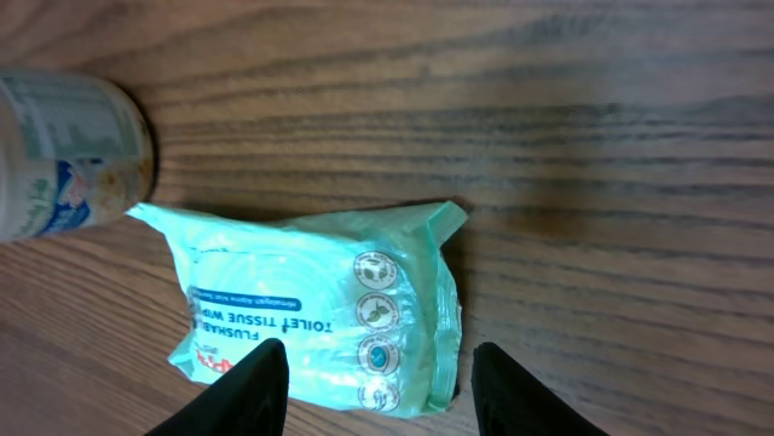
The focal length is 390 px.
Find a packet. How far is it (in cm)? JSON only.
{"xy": [331, 282], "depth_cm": 13.0}
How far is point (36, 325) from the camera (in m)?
0.242
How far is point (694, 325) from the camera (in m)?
0.115
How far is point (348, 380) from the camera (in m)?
0.135
